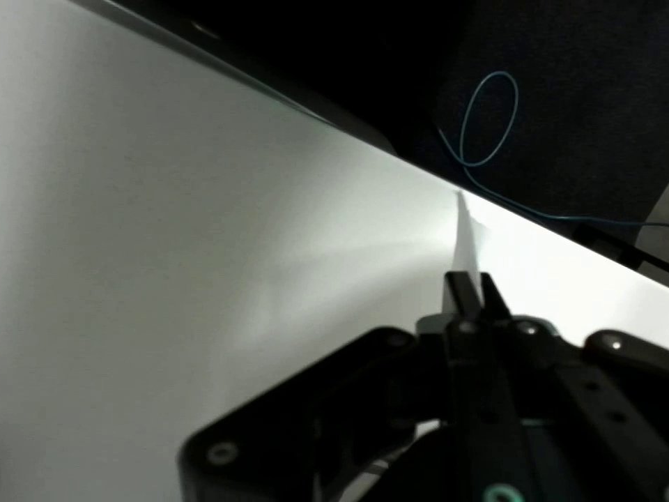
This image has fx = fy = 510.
Please tell me the depth of point (365,236) as seen from the camera. In inches, please. A rough figure will do. Number only. 12
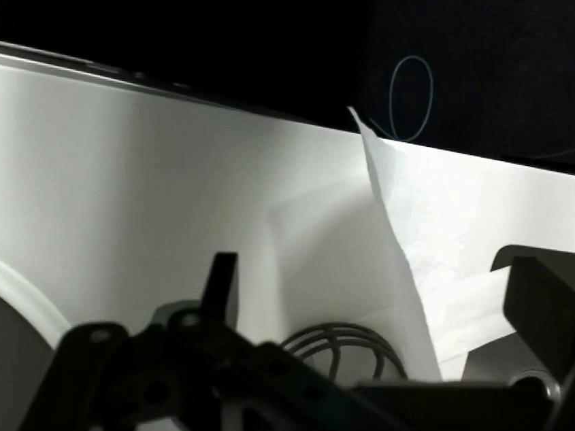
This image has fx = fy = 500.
Please tell me the depth of the sheet at (407,320) as seen from the camera. In inches, please. A rough figure will do. Number only. 19
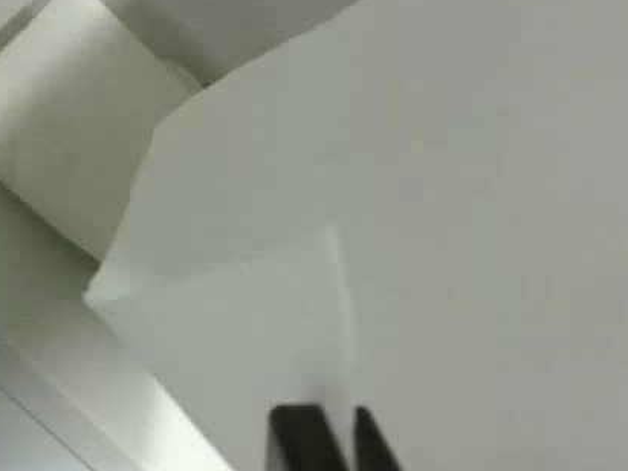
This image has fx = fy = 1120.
Please tell me the depth of point (37,265) as seen from the camera. In inches, please. A rough figure will do. Number only. 18
